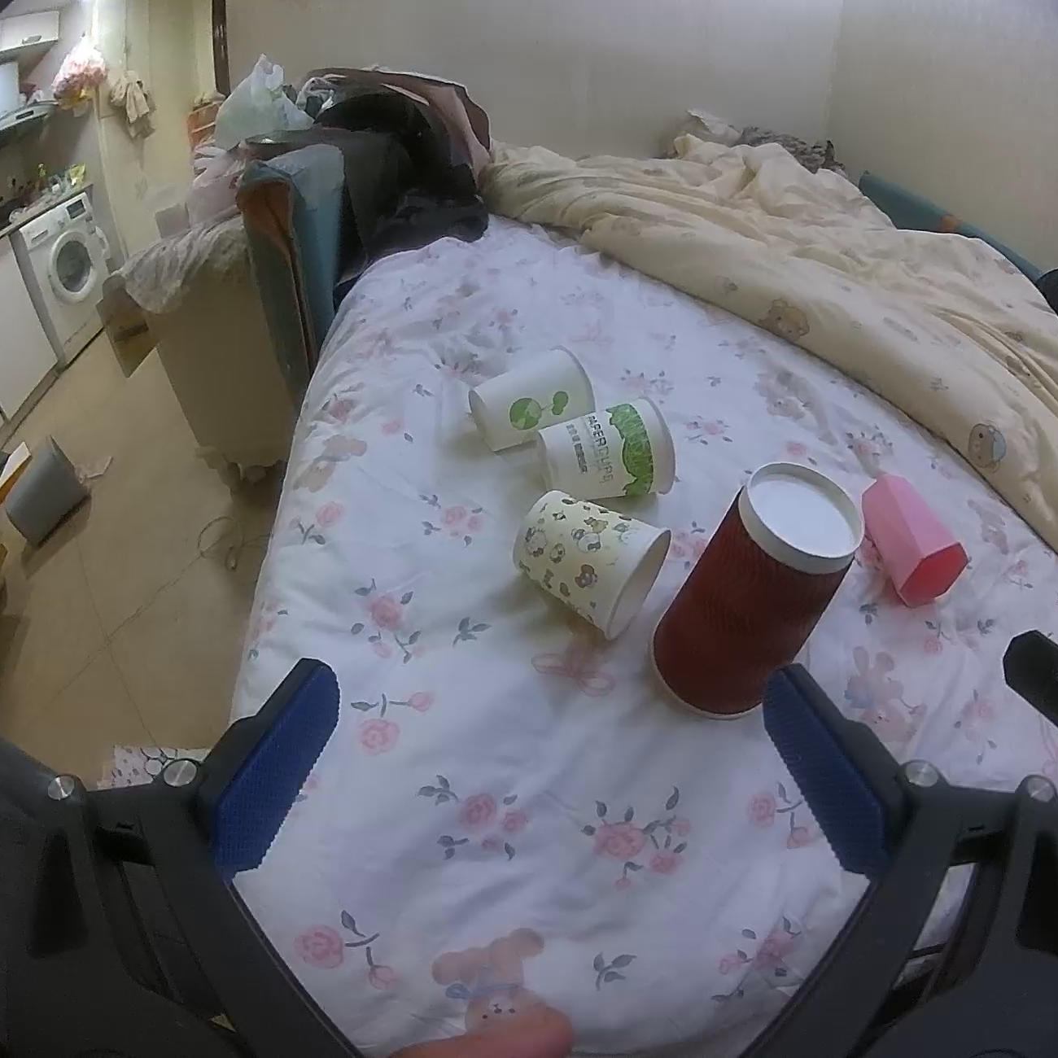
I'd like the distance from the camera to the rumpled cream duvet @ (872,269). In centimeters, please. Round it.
70 cm, roughly.
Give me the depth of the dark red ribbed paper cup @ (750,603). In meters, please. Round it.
Roughly 0.21 m from the viewpoint.
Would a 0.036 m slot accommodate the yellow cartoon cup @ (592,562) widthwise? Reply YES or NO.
NO.
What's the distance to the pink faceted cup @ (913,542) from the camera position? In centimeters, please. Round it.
Depth: 29 cm.
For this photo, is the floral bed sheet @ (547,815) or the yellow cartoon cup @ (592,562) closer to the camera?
The floral bed sheet.
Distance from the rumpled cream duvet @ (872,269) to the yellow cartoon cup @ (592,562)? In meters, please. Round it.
Roughly 0.87 m in a straight line.
